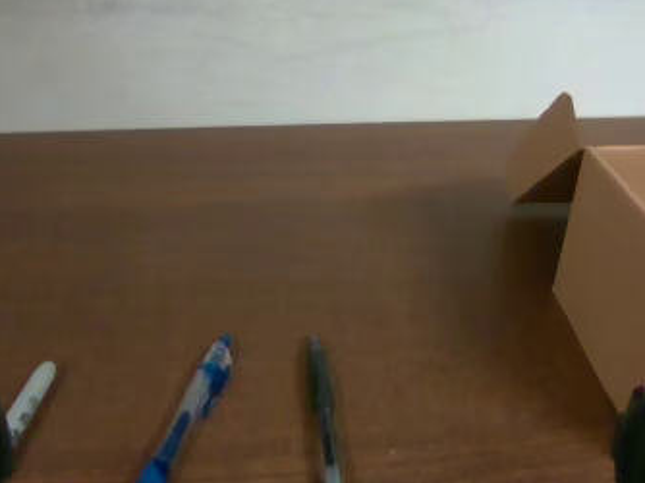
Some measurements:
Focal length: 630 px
From the camera's view, does putting your hand on the left side of the blue pen at (211,375) and pushing move the blue pen at (211,375) toward the black pen at (317,373)?
yes

Which side of the white marker at (22,410), right or left from the camera's view, can a gripper come in from sideways with no risk of bumping the blue pen at (211,375)?
left

Looking from the camera, where would a wedge on the white marker at (22,410) stop it from drifting sideways into the black pen at (317,373), right or left?
right

